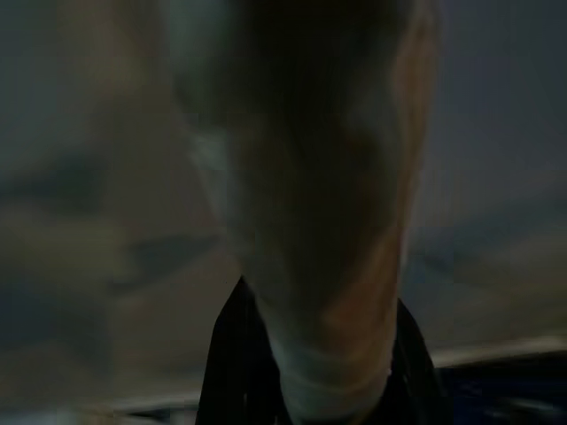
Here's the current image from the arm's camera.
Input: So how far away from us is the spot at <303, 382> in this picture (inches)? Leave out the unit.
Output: 2.5
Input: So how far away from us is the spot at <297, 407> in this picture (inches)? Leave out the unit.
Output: 2.5
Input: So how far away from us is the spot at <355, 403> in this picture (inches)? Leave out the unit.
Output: 2.5
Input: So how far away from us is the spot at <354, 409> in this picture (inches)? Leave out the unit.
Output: 2.5
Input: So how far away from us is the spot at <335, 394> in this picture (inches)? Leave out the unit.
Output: 2.5
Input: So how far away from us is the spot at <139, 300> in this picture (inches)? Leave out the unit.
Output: 7.1
